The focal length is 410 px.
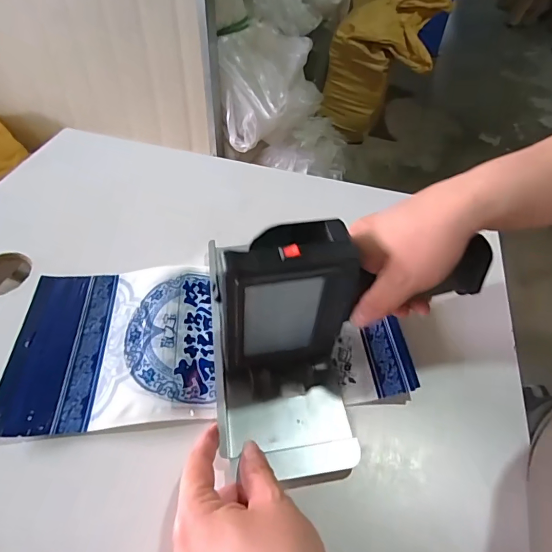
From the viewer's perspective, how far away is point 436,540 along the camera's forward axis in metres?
0.30

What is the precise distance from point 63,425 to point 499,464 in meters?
0.33

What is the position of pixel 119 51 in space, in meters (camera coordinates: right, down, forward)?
(-0.420, -0.608, 1.037)

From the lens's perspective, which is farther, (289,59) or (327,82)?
(327,82)

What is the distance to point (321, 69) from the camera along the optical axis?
1.62 meters

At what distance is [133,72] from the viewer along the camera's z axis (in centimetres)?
108.4

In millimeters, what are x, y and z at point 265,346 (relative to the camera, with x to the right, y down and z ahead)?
(-8, 53, 341)

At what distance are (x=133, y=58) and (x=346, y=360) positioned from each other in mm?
1050

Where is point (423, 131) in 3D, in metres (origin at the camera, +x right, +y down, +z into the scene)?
(0.671, -0.663, 1.768)

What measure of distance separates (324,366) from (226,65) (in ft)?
3.17

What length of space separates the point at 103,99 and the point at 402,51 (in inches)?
42.10

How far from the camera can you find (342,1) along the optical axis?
54.38 inches

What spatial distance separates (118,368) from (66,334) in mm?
63

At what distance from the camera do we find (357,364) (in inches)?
14.41

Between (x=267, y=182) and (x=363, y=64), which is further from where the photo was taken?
(x=363, y=64)

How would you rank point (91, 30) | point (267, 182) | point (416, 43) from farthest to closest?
1. point (416, 43)
2. point (91, 30)
3. point (267, 182)

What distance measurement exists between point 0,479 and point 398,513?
0.940 ft

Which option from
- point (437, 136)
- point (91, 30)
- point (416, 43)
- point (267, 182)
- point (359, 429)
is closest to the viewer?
point (359, 429)

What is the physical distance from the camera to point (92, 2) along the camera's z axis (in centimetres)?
97.3

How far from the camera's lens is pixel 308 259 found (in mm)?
264

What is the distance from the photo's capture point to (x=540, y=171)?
26.9 centimetres

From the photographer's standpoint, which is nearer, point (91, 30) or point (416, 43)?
point (91, 30)

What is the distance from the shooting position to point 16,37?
1.18 metres
